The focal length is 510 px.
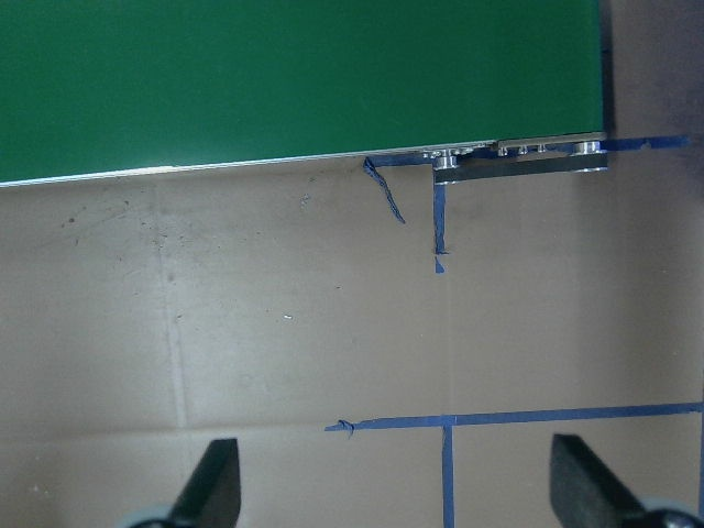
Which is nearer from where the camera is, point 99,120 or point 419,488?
point 99,120

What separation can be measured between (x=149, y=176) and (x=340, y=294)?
19.9 cm

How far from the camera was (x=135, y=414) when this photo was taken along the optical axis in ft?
1.578

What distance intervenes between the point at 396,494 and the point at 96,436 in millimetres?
290

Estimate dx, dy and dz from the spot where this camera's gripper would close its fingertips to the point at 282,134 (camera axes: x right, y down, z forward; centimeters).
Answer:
(-6.5, -15.3, 21.5)

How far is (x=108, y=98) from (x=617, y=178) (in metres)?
0.418

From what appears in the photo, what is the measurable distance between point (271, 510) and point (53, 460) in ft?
0.705

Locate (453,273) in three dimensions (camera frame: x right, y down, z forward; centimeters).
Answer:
(8.9, 0.8, 45.7)

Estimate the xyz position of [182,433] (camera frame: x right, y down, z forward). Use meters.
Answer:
(-0.162, 0.160, 0.482)

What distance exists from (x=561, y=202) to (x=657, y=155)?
0.090m

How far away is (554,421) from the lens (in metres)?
0.471

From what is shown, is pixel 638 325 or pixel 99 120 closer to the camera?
pixel 99 120

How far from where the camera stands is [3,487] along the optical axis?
49.4cm

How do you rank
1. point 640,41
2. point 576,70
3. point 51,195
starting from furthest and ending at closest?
point 51,195 > point 640,41 > point 576,70

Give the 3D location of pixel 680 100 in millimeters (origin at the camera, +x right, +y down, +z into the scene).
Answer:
(278, -139, 434)

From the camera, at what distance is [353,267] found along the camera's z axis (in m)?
0.459

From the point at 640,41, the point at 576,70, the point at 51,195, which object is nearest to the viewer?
the point at 576,70

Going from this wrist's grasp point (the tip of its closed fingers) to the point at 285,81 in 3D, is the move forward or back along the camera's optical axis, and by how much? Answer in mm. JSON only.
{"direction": "forward", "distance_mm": 212}

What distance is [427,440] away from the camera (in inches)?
18.77

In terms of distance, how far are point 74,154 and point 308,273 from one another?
0.206 meters

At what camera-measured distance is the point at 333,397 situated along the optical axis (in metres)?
0.474

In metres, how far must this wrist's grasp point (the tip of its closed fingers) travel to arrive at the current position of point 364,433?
0.333

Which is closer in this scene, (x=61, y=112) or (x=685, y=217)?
(x=61, y=112)

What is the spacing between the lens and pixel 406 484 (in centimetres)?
48.2

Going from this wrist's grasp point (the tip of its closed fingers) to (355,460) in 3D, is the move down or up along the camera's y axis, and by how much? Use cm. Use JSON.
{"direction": "down", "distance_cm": 12.7}

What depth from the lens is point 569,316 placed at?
1.507 ft

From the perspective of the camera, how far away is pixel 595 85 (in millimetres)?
366
